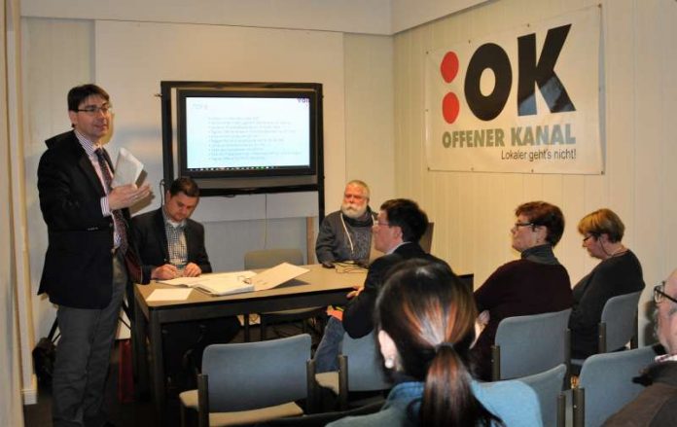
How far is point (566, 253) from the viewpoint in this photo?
4.63 meters

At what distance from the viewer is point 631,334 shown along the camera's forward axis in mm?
3471

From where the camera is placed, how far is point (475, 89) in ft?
17.6

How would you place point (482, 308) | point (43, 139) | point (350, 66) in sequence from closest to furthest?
point (482, 308) < point (43, 139) < point (350, 66)

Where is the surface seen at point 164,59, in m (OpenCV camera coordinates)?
(-1.43, -1.27, 5.64)

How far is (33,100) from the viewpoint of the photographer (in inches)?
208

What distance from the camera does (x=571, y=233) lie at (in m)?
4.54

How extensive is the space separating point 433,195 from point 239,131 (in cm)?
178

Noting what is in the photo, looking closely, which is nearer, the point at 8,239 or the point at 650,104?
the point at 8,239

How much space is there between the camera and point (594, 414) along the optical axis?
2.36 m

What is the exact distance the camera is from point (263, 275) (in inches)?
158

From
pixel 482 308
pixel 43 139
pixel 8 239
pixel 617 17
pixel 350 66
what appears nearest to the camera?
pixel 8 239

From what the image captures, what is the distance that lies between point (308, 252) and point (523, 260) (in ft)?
10.5

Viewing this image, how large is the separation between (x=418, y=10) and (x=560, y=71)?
1849 millimetres

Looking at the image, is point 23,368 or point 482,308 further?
point 23,368

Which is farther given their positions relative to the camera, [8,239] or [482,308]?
[482,308]

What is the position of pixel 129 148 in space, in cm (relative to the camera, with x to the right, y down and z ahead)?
(-171, -53, 560)

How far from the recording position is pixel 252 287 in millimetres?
3664

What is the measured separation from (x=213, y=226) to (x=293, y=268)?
2139 millimetres

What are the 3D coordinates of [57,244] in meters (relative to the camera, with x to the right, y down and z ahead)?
(-1.36, 0.15, 3.31)

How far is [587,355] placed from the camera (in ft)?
11.6

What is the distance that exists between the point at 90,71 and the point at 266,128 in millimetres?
1464

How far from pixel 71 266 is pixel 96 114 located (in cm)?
75
